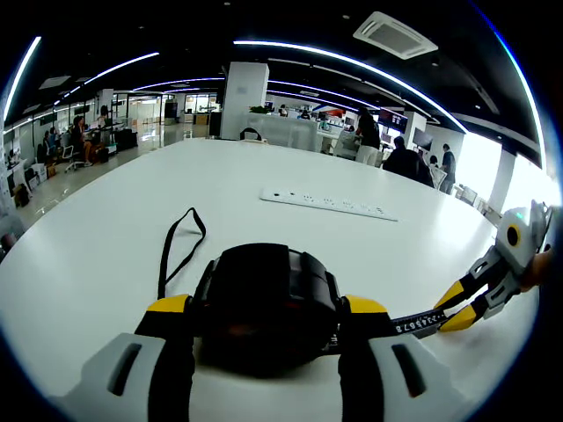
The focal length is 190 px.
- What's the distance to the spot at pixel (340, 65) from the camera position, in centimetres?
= 336
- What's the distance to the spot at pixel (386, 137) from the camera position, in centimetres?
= 289
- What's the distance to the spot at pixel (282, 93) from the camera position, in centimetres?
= 513
